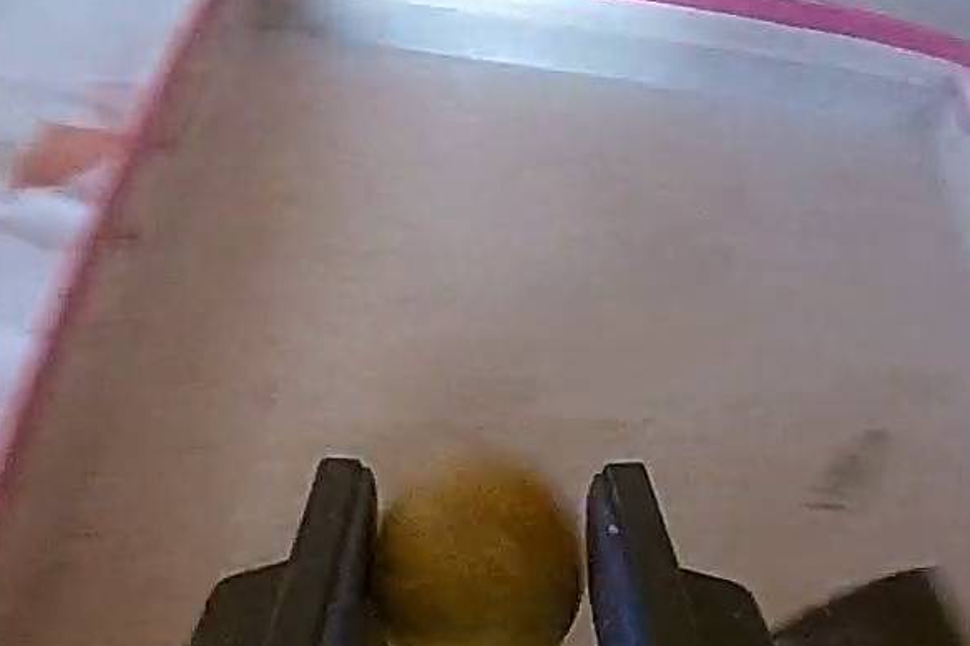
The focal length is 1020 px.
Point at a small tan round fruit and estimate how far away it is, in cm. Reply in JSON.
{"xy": [479, 582], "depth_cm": 9.9}
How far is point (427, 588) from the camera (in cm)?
10.0
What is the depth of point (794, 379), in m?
0.194
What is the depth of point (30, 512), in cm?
14.2
